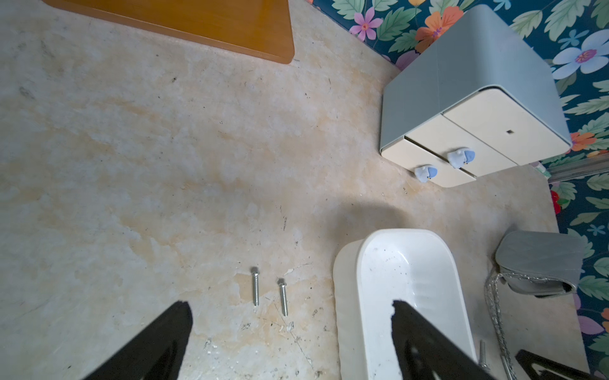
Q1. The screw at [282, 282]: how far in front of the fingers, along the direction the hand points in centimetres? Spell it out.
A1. Eleven centimetres.

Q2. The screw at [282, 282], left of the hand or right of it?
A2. Left.

